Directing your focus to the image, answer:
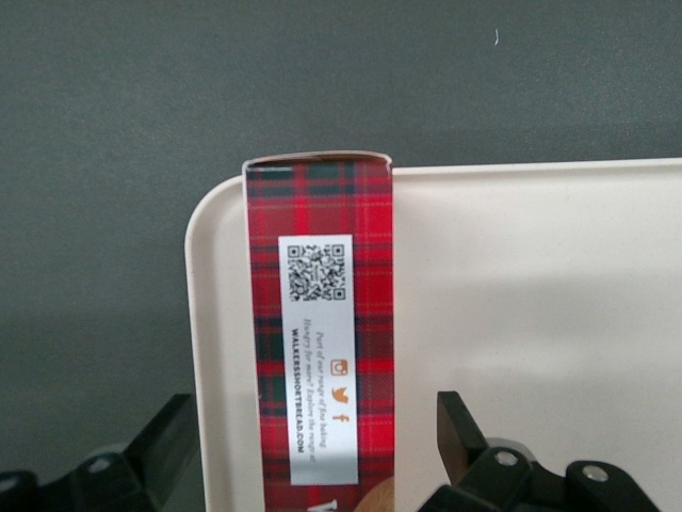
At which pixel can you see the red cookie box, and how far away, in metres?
(321, 352), 0.139 metres

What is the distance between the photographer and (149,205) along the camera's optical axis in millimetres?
200

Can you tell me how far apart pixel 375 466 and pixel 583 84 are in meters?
0.192

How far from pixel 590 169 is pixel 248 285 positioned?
16.9 cm

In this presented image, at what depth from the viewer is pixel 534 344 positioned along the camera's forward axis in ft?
0.660

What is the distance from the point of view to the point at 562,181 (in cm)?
19.5

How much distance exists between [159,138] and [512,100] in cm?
16.9

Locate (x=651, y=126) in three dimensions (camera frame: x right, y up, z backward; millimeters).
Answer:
(146, 64, -195)

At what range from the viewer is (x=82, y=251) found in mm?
202

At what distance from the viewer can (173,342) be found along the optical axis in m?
0.206

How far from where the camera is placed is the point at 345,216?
0.437ft

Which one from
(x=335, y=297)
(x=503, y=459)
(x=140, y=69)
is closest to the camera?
(x=503, y=459)

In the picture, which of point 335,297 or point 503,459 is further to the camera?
point 335,297

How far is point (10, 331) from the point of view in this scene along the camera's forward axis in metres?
0.206

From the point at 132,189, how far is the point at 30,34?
83 mm

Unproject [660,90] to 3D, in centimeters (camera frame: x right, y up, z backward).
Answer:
(14.9, 8.1, -19.3)

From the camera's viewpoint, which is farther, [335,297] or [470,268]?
[470,268]

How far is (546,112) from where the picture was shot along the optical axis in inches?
7.67

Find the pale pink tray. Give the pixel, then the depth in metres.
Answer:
(534, 277), 0.199 metres
